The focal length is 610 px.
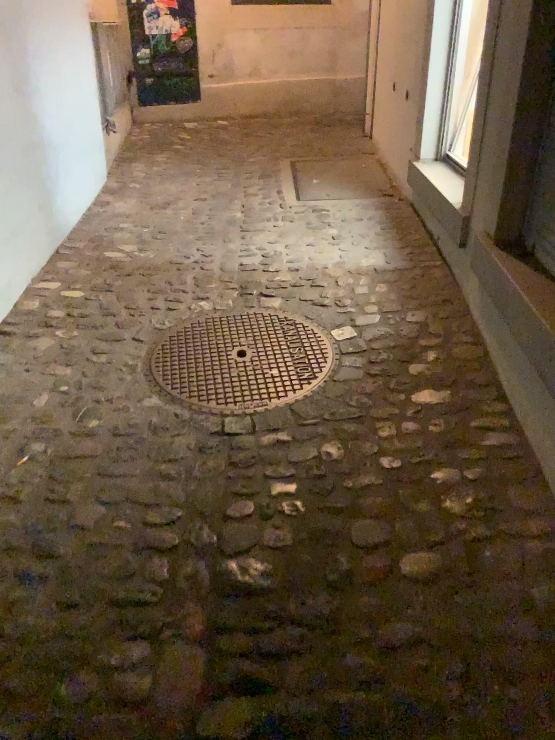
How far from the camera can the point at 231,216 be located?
3535 millimetres

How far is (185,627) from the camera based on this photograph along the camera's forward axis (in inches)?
52.4

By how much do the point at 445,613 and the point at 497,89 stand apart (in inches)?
63.8

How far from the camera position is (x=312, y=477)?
5.64 feet

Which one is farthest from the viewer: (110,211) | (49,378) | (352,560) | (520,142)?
(110,211)

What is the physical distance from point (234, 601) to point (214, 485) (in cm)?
39

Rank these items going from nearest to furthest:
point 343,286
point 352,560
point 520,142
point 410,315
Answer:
point 352,560
point 520,142
point 410,315
point 343,286

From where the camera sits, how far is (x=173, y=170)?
433 centimetres

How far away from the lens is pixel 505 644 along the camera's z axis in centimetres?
125

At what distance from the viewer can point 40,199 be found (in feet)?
9.22

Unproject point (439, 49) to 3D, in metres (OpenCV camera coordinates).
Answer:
(0.82, -1.58, 3.09)

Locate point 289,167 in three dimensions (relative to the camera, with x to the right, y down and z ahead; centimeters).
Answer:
(9, -139, 436)

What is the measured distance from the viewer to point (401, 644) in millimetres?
1269

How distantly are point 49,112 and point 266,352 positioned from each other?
169cm

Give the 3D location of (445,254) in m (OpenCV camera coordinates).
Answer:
(0.78, -0.49, 2.81)

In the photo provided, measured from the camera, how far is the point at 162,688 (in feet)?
3.97

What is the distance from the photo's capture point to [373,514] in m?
1.58

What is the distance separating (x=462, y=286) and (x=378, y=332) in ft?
1.59

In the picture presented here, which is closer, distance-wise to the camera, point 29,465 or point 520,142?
point 29,465

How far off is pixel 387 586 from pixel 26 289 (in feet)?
6.62

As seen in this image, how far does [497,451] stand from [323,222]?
199 centimetres

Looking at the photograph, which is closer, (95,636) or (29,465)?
(95,636)
